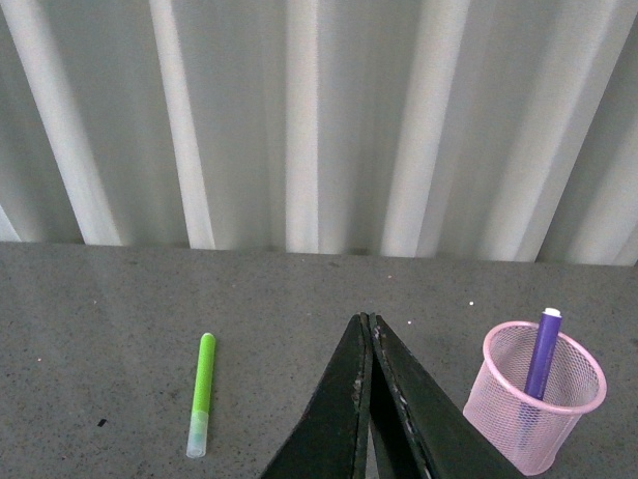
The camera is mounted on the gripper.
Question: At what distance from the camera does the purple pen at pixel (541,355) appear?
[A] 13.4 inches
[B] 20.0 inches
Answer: A

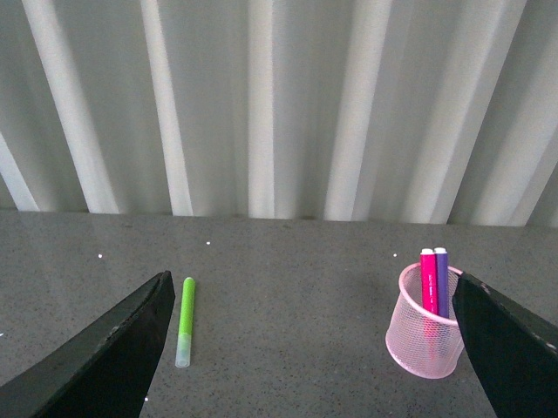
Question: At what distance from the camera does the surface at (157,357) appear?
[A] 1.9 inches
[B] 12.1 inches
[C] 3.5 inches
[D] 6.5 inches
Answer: C

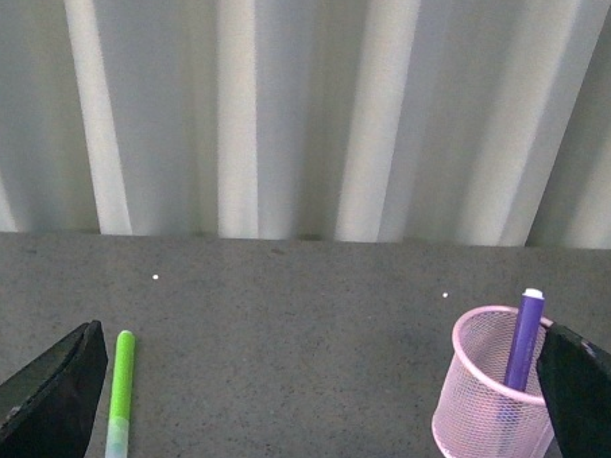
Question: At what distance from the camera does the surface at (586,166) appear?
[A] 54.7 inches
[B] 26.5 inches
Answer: B

